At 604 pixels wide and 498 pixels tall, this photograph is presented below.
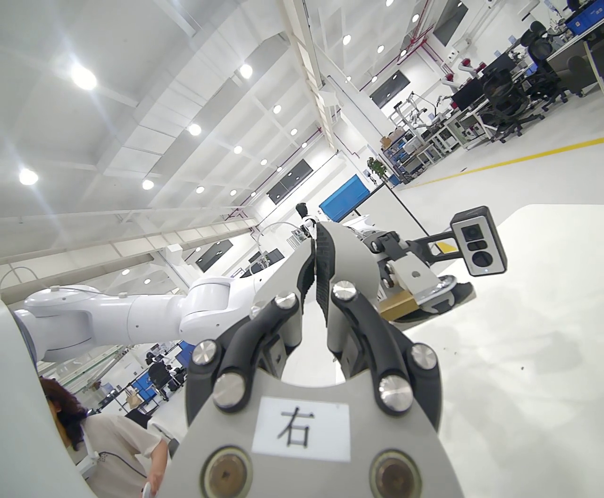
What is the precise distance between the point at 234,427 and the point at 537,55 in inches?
184.63

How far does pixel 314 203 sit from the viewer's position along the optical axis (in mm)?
6190

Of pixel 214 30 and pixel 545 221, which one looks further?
pixel 214 30

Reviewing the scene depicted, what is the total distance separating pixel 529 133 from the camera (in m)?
2.86

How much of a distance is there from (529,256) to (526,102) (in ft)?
14.68

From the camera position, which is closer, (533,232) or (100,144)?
(533,232)

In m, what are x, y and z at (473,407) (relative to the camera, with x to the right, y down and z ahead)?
(0.204, 0.205, 0.256)

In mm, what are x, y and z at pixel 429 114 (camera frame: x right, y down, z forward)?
(3190, -3207, 5617)

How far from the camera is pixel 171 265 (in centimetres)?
510.4

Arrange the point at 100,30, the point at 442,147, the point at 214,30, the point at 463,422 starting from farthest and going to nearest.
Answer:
the point at 442,147
the point at 214,30
the point at 100,30
the point at 463,422

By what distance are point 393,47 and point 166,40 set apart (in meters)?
5.39

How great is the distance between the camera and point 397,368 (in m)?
0.06

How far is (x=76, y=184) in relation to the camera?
297.1cm

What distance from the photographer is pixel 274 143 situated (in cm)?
568.4

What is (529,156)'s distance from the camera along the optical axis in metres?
2.34

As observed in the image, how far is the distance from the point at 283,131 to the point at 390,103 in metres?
3.10

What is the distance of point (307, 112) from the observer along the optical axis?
5.71 m

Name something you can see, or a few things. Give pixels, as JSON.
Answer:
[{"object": "lock", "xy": [395, 304]}]
